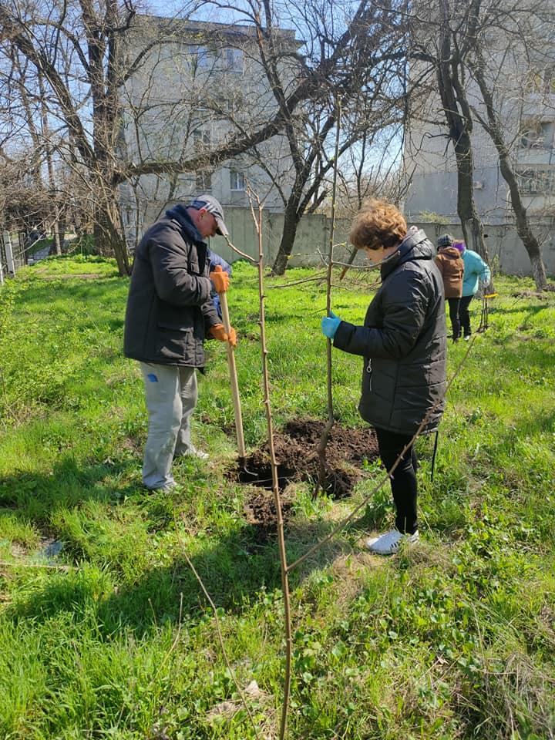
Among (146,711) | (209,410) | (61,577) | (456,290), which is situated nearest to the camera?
(146,711)

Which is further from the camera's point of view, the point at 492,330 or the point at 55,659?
the point at 492,330

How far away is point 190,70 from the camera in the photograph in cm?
1384

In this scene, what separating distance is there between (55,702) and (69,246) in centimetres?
2018

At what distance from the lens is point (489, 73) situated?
1112cm

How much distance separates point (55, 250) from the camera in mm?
23125

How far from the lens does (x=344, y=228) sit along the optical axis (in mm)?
12281

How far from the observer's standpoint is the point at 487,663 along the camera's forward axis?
6.89 ft

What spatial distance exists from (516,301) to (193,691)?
34.1 feet

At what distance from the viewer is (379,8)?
8.41m

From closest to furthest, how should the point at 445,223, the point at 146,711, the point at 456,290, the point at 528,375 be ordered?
the point at 146,711
the point at 528,375
the point at 456,290
the point at 445,223

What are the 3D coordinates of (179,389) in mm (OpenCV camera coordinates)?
(-672, 134, 3332)

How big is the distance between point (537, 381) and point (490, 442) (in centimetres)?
183

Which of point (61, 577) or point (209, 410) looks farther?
point (209, 410)

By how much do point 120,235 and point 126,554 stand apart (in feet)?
40.2

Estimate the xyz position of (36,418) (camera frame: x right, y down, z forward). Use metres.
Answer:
(-2.26, 0.46, 4.57)

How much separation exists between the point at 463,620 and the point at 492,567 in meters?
0.42

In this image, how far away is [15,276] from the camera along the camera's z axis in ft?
49.6

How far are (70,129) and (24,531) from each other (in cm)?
1144

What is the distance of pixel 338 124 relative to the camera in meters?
2.35

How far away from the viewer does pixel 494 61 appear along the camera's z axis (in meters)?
10.0

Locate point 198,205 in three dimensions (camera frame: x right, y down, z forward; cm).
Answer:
(-52, -108, 320)

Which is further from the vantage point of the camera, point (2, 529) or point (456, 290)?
point (456, 290)
